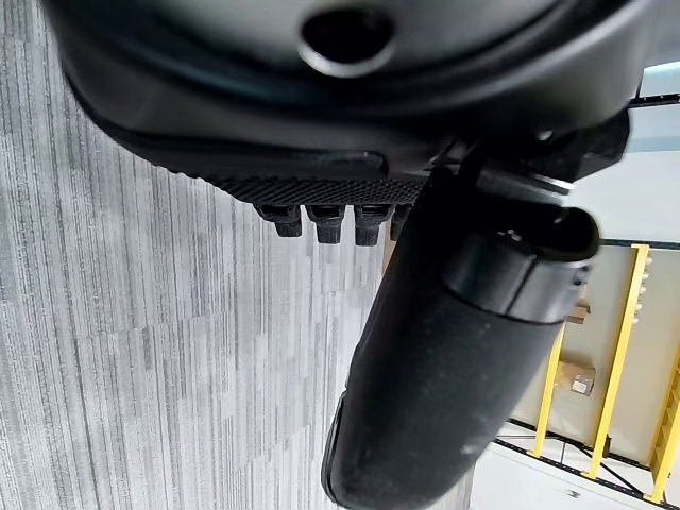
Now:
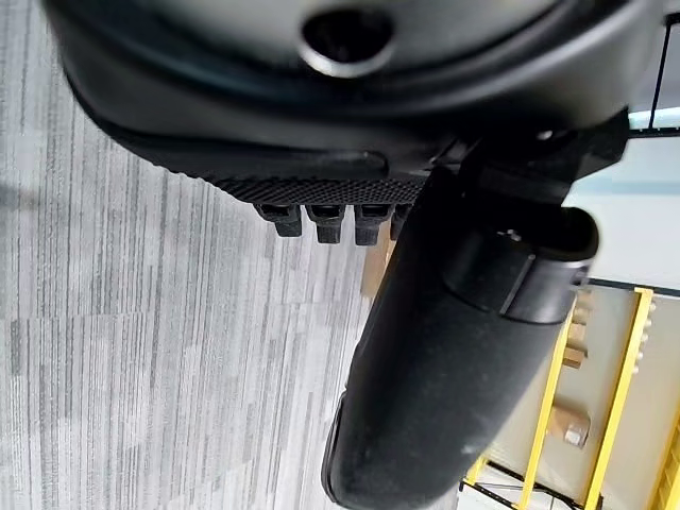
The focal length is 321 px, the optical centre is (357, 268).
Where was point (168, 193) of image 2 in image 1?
[237, 214]
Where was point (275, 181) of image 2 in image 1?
on the gripper
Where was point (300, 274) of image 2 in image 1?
[333, 266]
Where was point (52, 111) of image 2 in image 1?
hidden
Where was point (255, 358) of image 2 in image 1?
[306, 340]
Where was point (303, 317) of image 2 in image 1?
[338, 302]
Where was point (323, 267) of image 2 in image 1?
[351, 258]
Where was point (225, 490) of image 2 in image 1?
[292, 449]
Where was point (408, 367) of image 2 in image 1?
on the gripper
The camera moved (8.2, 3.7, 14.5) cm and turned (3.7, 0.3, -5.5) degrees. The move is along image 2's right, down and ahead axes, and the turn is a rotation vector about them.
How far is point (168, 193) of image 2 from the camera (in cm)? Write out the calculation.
Same point in image 1: (237, 214)
Lens distortion: small
Without the rotation = (237, 214) rotated by (-3.7, -0.3, 5.5) degrees = (241, 224)
Disparity in x = 241 - 168 = 73 px
Pixels from centre = 241 - 357 = -116 px
Depth = (focal length * move right - pixels from centre * move ahead) / disparity = (321 * 8.2 - (-116) * 14.5) / 73 = (2632.2 - (-1682)) / 73 = 4314.2 / 73 = 59.1 cm
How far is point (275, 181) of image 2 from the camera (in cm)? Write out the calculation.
Same point in image 1: it moves with the camera, so can't triangulate
Depth ≈ 8.1 cm
